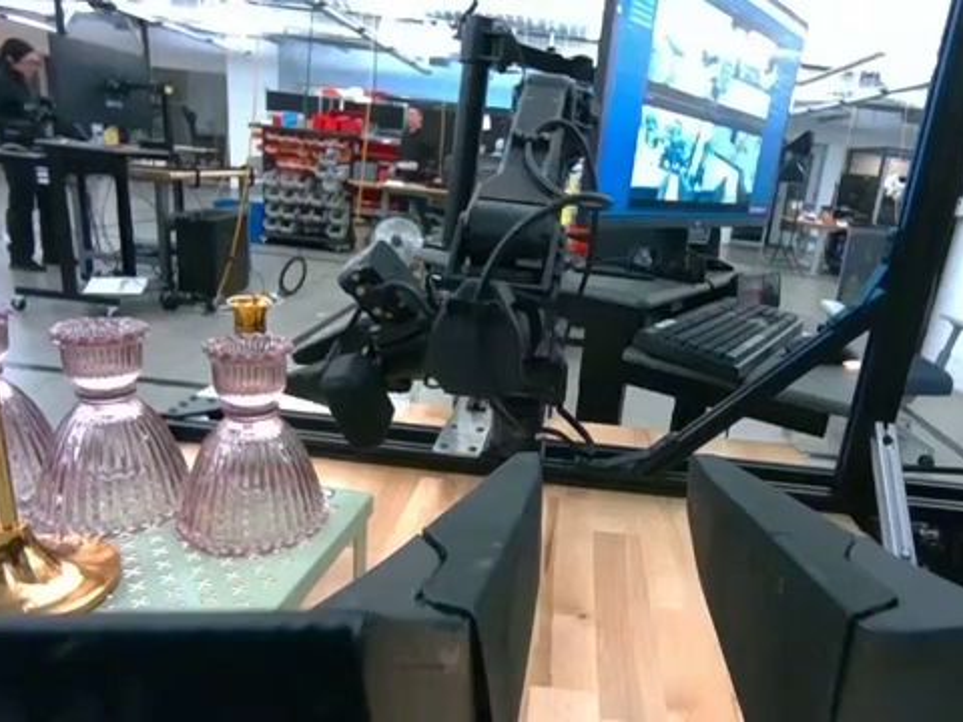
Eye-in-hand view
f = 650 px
1. Based on the wrist camera, what up or down move of the end effector aligns it with the gold candlestick near [35, 572]?
(A) 10.3cm down
(B) 10.3cm up
(A) 10.3cm down
2. Where is the gold candlestick near [35, 572] left-right relative to the gripper fingers, and how far?
(A) 21.2cm to the right
(B) 21.2cm to the left
(B) 21.2cm to the left
3. Along the line the hand is pointing, how far ahead of the fingertips does the gold candlestick near [35, 572] lie?
(A) 1.6cm
(B) 3.0cm
(C) 5.7cm
(D) 10.8cm
(D) 10.8cm
